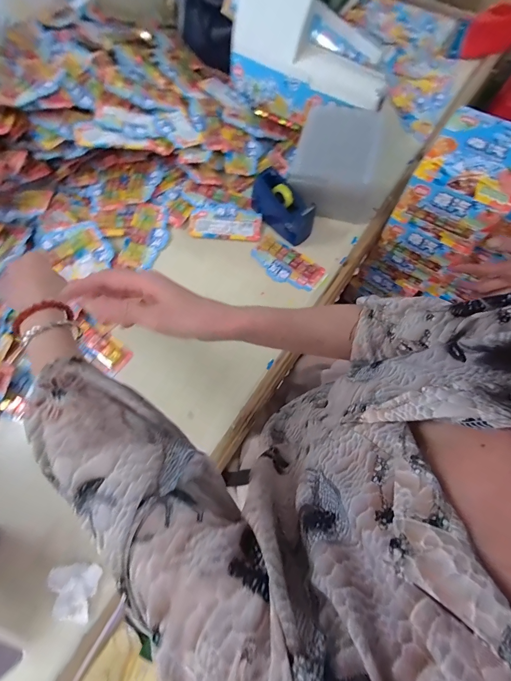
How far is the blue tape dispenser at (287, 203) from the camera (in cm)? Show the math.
Edge pixels: (254, 180), (311, 233)
Physical size: about 15.3 cm
Size in the image = sqrt((311 - 254)^2 + (233 - 180)^2) = 78 px
Focal length: about 300 px
Distance = focal length * physical size / size in the image = 300 * 15.3 / 78 = 58.8 cm
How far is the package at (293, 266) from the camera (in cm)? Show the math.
Edge pixels: (255, 244), (317, 285)
Physical size: about 14.8 cm
Size in the image = sqrt((317 - 255)^2 + (285 - 244)^2) = 74 px
Distance = focal length * physical size / size in the image = 300 * 14.8 / 74 = 60.0 cm
